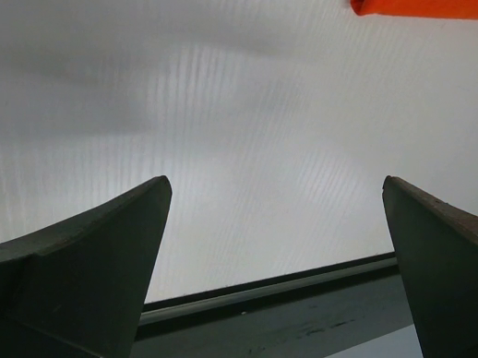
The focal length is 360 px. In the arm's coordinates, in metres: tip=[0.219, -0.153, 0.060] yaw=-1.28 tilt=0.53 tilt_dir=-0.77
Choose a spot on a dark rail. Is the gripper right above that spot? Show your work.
Dark rail: pixel (286, 303)
Where the gripper would land: (228, 128)
Offset right in the picture ≈ 0.037 m
Offset up in the picture ≈ -0.193 m
Picture right, in the arm's axes = (cos(yaw), sin(yaw)) = (cos(-1.28), sin(-1.28)) = (0.287, -0.958)
Picture up, in the arm's axes = (-sin(yaw), cos(yaw)) = (0.958, 0.287)
Move = offset right · picture right + offset up · picture up = 0.037 · (0.287, -0.958) + (-0.193) · (0.958, 0.287) = (-0.174, -0.091) m
Goal = tip + move = (0.219, -0.153) + (-0.174, -0.091) = (0.045, -0.244) m
Length of the move = √((-0.174)² + (-0.091)²) = 0.196 m
Lined up (within 0.02 m)? 0.196 ≥ 0.02, so no
